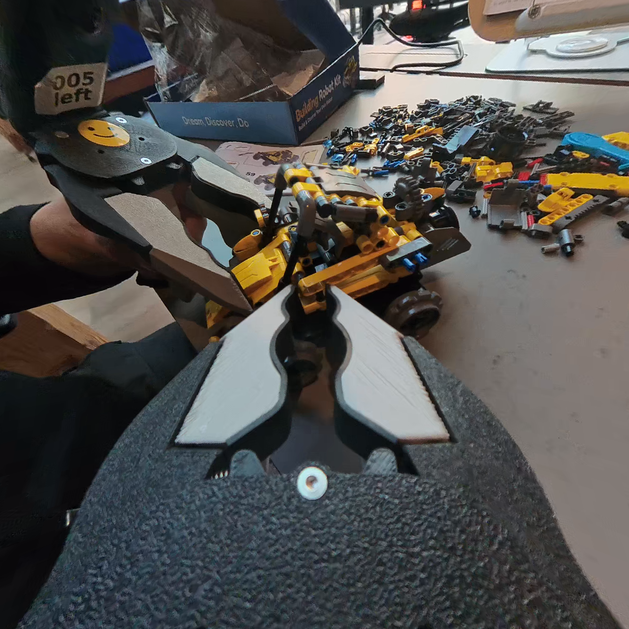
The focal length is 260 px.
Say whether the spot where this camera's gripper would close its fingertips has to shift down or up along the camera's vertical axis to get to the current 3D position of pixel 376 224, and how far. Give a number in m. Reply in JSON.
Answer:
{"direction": "up", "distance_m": 0.034}

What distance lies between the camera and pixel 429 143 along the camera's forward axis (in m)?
0.33

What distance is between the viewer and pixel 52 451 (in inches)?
6.74

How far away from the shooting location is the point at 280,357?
3.86 inches

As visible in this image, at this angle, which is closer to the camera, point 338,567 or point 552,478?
point 338,567

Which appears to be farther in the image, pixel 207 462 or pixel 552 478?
pixel 552 478

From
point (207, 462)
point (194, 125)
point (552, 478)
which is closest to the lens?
point (207, 462)

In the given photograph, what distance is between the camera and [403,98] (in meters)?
0.43

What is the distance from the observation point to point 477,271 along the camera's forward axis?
20.1 cm

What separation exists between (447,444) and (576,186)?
0.943 feet

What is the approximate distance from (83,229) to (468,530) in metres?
0.26

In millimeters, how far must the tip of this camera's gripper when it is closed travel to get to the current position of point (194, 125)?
485

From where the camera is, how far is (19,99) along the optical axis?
5.49 inches

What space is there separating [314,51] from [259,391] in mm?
539

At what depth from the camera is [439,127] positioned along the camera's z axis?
334 mm

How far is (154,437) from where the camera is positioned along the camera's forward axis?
0.209 ft

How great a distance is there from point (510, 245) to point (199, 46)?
0.55 metres

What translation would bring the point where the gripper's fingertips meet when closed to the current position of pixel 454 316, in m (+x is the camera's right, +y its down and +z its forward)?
(0.097, 0.015, 0.029)

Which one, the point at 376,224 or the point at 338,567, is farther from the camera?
the point at 376,224

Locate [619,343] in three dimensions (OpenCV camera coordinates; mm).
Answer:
(176, 17, 152)

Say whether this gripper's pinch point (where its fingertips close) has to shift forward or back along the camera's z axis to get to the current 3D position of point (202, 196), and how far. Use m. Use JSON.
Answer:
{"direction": "forward", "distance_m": 0.041}

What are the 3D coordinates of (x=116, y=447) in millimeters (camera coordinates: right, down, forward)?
(-47, 32, 62)

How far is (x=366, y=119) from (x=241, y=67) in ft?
0.69

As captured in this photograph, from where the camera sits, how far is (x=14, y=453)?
15.9 cm

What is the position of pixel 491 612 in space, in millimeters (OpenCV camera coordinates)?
(25, 43, 38)

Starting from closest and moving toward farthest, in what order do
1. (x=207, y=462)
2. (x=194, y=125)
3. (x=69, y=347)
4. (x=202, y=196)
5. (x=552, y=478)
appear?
1. (x=207, y=462)
2. (x=552, y=478)
3. (x=202, y=196)
4. (x=194, y=125)
5. (x=69, y=347)
